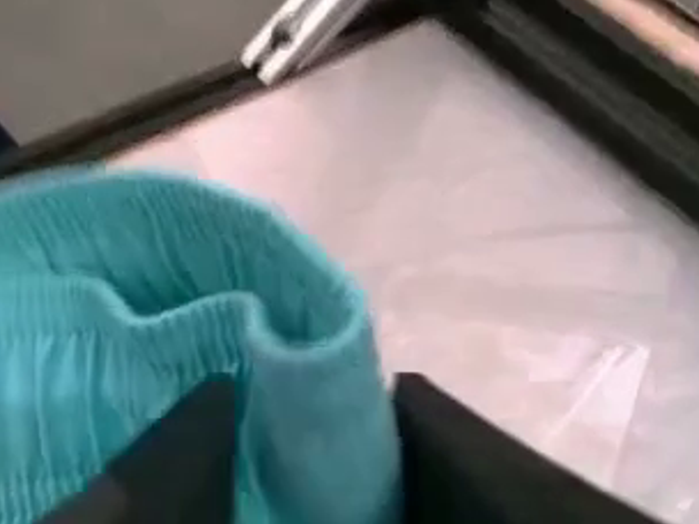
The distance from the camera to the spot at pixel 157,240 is 12.6 cm.
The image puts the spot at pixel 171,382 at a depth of 11.6 cm.
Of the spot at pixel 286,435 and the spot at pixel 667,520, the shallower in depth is the spot at pixel 667,520.
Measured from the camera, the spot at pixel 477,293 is 29.1 cm away.
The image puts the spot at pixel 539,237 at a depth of 31.9 cm.
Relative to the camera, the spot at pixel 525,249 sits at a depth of 31.3 cm.
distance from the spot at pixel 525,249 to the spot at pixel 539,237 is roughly 1.1 cm
